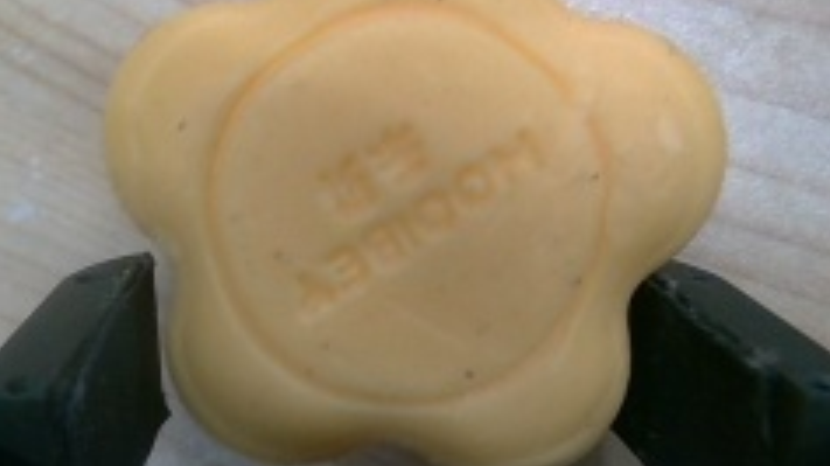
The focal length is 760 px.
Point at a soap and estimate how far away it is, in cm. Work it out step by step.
Pixel: (418, 152)
Edge pixels: (181, 15), (622, 394)
Size in pixels = √((622 − 181)² + (394 − 15)²) = 581 px
True size ≈ 5.8 cm
Distance from the camera = focal length × true size ÷ size in pixels = 760 × 5.8 ÷ 581 = 7.6 cm
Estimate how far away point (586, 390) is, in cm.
7.5
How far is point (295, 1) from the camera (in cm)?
7.2
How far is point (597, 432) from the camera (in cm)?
7.7
